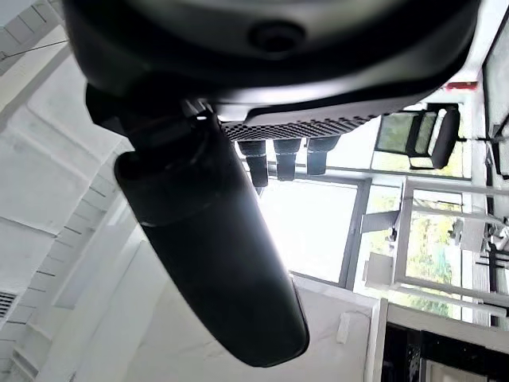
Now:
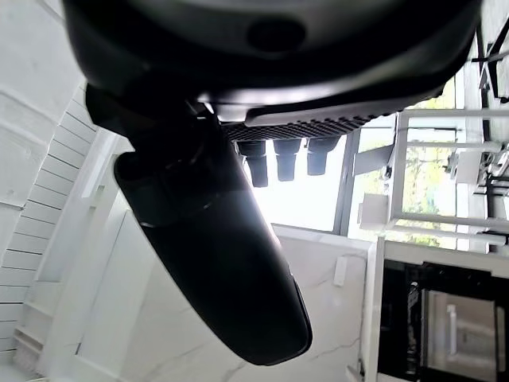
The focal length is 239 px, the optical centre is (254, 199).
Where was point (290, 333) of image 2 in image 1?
on the gripper
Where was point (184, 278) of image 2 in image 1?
on the gripper
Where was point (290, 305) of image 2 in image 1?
on the gripper
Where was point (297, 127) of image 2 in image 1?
on the gripper
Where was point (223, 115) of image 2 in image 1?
on the gripper
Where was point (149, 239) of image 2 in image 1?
on the gripper
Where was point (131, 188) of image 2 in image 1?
on the gripper
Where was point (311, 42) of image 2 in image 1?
on the gripper
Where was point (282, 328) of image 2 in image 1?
on the gripper
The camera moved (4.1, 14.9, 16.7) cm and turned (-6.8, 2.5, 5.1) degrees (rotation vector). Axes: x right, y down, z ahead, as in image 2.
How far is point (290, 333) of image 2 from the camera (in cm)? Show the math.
In image 1: it moves with the camera, so can't triangulate
Depth: about 7.6 cm
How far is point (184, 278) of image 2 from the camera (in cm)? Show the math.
In image 1: it moves with the camera, so can't triangulate
Depth: about 6.8 cm
